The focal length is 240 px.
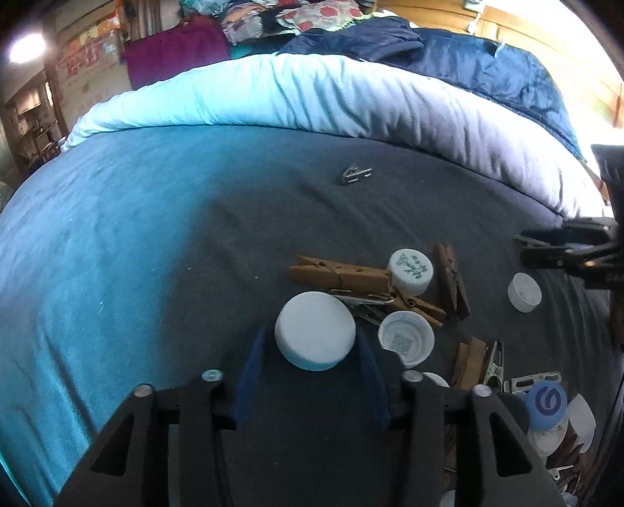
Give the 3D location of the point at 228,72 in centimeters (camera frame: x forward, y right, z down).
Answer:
(29.3, -13.3, -29.2)

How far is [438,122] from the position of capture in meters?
0.232

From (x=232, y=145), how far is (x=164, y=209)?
0.432 feet

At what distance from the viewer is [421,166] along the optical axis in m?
0.249

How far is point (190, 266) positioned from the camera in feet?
0.478

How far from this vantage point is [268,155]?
0.829 feet

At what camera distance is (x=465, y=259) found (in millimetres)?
154

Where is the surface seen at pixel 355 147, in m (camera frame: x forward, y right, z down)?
(0.271, 0.052, -0.128)

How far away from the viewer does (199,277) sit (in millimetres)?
140

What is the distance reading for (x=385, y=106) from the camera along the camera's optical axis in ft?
0.814

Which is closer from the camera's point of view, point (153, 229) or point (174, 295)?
point (174, 295)

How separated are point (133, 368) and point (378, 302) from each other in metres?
0.142

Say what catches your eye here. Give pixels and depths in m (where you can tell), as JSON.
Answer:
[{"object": "blue cap", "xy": [546, 405]}, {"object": "rolled white quilt", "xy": [310, 97], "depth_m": 0.276}, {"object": "large white lid", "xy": [315, 331], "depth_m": 0.107}, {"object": "upturned cap", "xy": [406, 338], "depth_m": 0.113}, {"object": "printed white cap", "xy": [410, 270], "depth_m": 0.137}, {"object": "lone white cap", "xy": [524, 292]}]

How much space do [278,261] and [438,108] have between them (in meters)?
0.260

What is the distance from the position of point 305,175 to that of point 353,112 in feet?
0.431

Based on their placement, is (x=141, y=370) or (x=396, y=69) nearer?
(x=141, y=370)

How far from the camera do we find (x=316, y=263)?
14.0cm
